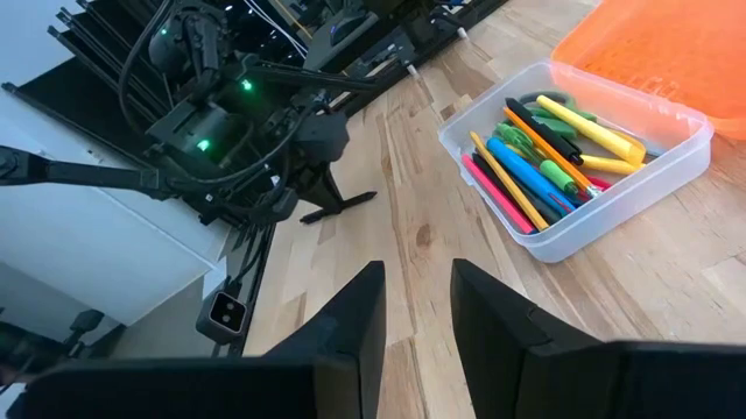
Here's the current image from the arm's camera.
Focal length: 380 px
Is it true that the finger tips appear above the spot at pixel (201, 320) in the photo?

Yes.

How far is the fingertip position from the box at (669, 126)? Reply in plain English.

Measured at the fingertips, my distance to the box at (669, 126) is 9 inches.

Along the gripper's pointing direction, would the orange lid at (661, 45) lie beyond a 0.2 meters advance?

yes

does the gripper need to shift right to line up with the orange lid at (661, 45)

yes

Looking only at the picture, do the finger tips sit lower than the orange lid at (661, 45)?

Yes.

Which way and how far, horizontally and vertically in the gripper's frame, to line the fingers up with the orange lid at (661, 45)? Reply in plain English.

The sideways and vertical offset from the gripper's axis to the orange lid at (661, 45) is 9 inches right and 3 inches up.

